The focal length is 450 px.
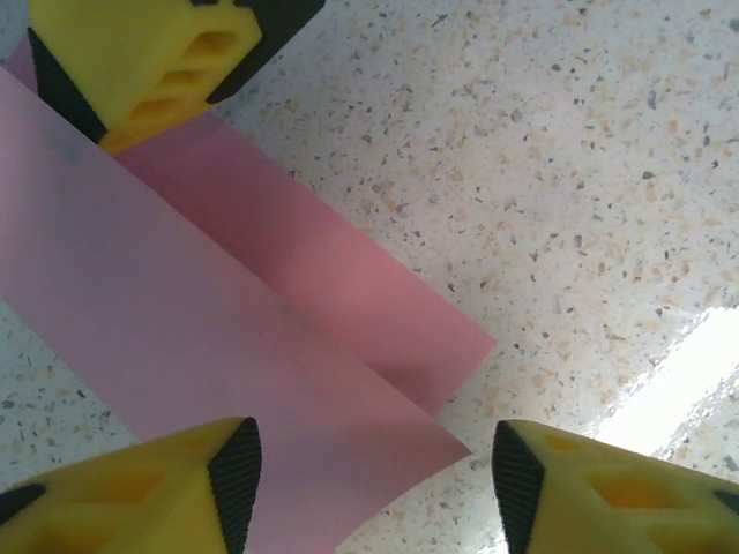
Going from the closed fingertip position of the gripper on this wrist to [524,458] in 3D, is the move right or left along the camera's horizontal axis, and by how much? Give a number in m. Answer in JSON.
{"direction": "right", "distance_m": 0.027}

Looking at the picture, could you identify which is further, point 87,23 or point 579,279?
point 579,279

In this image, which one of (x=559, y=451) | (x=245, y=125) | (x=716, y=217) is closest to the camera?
(x=559, y=451)

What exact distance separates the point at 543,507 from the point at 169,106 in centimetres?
10.4

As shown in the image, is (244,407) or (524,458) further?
(244,407)

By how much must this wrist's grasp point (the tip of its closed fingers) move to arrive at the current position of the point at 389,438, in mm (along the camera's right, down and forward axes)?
(5, 14, 40)

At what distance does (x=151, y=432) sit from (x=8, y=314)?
0.228 feet

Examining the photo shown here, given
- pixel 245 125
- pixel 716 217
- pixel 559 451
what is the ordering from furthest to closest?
1. pixel 245 125
2. pixel 716 217
3. pixel 559 451

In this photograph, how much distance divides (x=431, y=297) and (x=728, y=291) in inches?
3.13

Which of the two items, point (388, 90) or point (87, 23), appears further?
point (388, 90)

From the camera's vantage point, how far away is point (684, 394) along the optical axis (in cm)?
12.1

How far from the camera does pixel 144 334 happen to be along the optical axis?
0.487 feet

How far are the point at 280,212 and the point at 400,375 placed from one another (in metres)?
0.063

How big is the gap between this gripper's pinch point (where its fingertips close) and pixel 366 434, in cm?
4.3

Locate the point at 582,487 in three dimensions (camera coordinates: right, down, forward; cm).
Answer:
(3.0, 3.0, 6.4)

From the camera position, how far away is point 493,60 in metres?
0.133

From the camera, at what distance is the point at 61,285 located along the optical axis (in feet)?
0.505

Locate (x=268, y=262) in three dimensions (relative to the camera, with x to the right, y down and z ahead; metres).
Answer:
(-0.032, -0.004, 0.142)

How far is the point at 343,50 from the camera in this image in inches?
5.56

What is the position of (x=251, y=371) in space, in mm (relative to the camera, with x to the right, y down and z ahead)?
(-37, 30, 141)

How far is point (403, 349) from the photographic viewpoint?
0.134 metres

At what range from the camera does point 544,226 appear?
12.9cm

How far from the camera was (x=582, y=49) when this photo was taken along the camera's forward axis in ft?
0.423

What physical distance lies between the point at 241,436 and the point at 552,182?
0.346 feet

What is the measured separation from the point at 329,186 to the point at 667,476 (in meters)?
0.110

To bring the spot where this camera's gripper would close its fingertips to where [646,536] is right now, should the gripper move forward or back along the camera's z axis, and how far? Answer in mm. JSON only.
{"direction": "back", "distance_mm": 38}

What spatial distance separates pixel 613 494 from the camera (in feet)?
0.230
